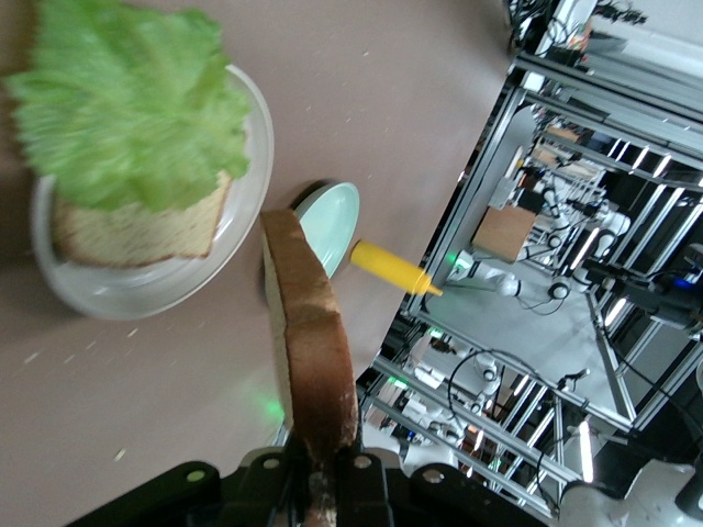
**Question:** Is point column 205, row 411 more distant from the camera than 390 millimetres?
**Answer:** yes

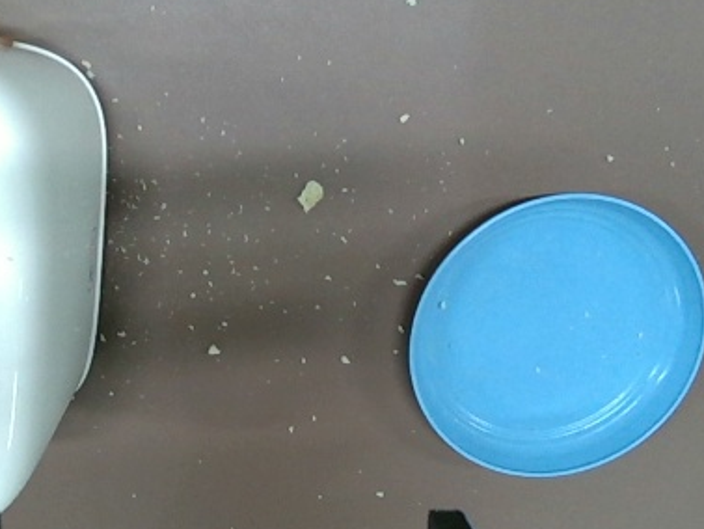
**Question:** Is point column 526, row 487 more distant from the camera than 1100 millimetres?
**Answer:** no

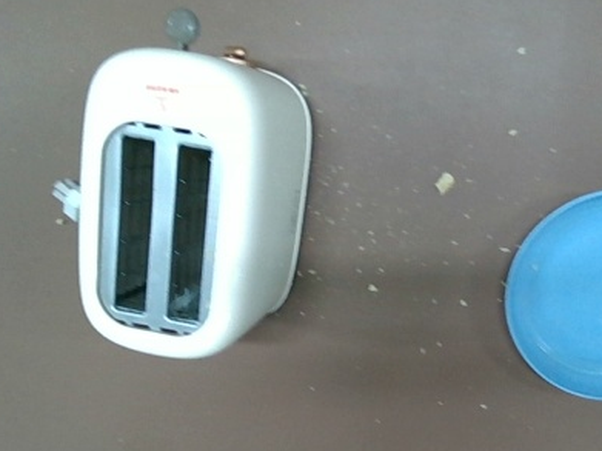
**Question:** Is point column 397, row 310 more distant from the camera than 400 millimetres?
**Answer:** yes

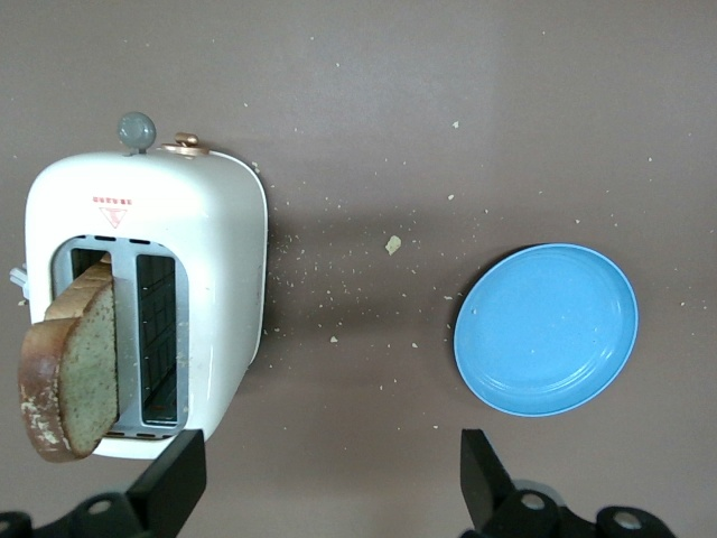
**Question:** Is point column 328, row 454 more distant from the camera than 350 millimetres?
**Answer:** yes

